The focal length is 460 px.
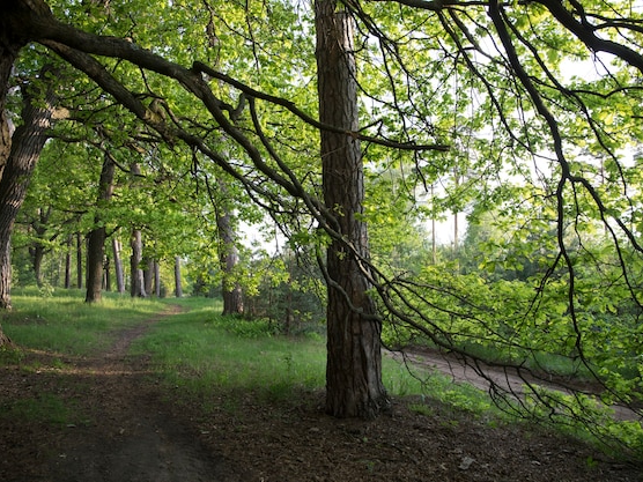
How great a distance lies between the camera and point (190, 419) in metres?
6.38

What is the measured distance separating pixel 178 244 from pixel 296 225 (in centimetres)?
785

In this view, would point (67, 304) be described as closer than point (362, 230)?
No

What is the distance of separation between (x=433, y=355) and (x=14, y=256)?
1026 inches

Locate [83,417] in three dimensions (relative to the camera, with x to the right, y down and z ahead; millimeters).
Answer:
(-3073, 2292, 6082)

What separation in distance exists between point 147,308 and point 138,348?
33.0 ft

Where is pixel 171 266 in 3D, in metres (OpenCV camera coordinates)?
(-14.97, 2.55, 46.77)

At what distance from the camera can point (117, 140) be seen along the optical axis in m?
6.07

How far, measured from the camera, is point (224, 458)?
208 inches

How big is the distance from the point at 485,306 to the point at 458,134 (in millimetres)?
2644

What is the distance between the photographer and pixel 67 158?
11.4 m

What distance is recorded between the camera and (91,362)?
378 inches

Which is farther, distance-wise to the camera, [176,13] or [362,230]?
[176,13]

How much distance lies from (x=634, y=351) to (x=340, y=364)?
3.63 m

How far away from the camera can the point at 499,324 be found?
224 inches

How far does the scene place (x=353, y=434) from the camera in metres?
6.04

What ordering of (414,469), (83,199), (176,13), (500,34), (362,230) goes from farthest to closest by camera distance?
(83,199), (176,13), (362,230), (414,469), (500,34)

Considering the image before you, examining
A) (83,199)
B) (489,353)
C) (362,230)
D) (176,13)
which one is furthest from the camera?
(489,353)

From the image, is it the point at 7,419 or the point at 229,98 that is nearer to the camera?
the point at 7,419

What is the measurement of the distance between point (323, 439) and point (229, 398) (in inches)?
83.0

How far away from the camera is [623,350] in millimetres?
5089

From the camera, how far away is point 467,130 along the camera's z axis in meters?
6.10

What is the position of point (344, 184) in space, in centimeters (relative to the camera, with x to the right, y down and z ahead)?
(32, -80, 653)
